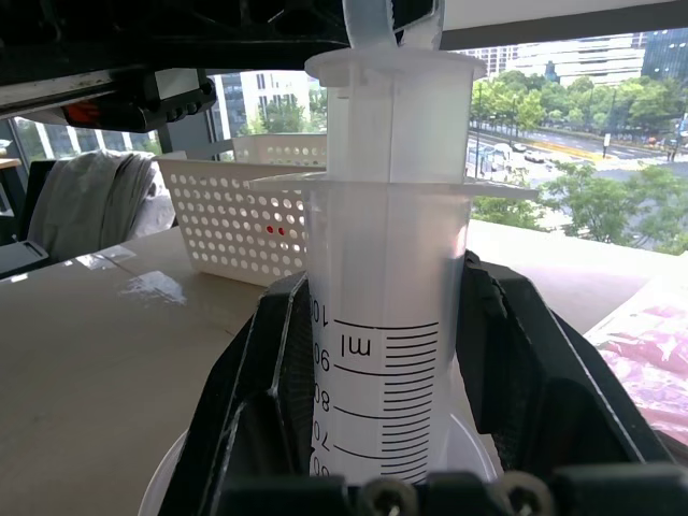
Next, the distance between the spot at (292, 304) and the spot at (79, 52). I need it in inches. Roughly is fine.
3 inches.
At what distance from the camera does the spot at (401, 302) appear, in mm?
83 millimetres.
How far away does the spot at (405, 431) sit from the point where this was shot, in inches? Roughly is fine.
4 inches.
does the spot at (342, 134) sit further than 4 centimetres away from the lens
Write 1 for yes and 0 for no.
1
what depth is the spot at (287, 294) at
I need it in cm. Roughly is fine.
9 centimetres.
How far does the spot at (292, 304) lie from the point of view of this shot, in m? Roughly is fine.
0.08 metres.
